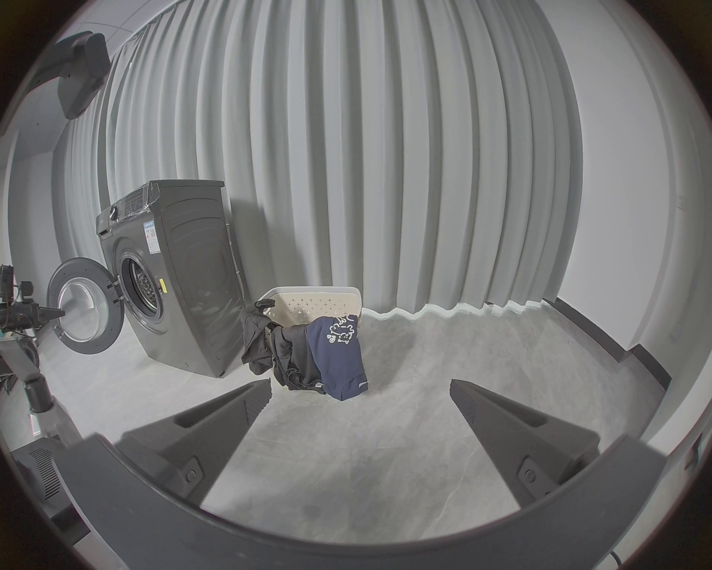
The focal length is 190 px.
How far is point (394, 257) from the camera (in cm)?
105.4
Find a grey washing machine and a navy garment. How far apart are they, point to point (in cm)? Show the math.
Grey washing machine: at (194, 256), depth ≈ 61.5 cm
Navy garment: at (332, 337), depth ≈ 51.7 cm
Offset in the image plane ≈ 62.2 cm
Depth offset = 61.5 - 51.7 = 9.8 cm
Straight-line distance = √(offset in the image plane² + depth offset²) = √(62.2² + 9.8²) = 63.0 cm
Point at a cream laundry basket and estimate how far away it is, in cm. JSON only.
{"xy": [297, 305], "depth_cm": 81.0}
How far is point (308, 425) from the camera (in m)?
0.571
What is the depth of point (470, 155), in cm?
77.6
